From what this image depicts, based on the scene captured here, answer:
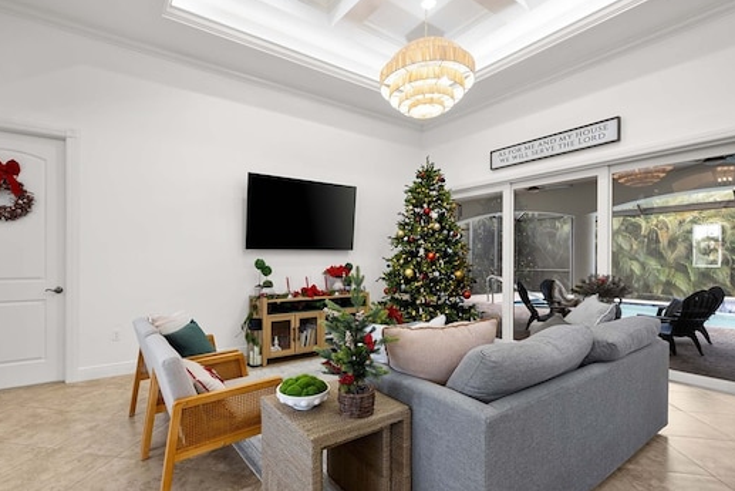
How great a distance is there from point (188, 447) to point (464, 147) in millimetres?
4892

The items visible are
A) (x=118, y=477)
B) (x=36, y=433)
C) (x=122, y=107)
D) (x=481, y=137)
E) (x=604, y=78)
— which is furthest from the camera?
(x=481, y=137)

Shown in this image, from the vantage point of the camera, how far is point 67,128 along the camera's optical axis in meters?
3.11

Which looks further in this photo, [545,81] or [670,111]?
[545,81]

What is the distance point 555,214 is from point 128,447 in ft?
15.5

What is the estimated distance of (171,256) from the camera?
364 centimetres

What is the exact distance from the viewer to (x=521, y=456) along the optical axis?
55.8 inches

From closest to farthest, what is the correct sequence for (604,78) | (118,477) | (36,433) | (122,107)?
(118,477) → (36,433) → (122,107) → (604,78)

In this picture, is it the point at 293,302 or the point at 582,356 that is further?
the point at 293,302

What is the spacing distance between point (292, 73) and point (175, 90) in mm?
1273

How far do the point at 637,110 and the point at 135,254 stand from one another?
508 centimetres

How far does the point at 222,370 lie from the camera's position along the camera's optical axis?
239cm

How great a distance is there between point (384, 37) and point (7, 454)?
16.0 feet

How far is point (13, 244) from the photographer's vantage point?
9.49ft

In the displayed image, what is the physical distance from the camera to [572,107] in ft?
14.2

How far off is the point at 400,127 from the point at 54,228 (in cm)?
448

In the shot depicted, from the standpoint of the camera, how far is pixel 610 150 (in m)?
4.02

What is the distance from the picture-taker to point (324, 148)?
485cm

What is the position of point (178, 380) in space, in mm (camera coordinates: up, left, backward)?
(-613, 862, -1562)

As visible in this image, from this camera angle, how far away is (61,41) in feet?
10.3

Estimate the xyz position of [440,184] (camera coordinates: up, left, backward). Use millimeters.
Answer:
(735, -852, -4642)

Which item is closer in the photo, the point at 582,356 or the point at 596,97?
the point at 582,356

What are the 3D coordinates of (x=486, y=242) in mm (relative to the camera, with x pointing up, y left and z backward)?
(23, -1618, -5298)
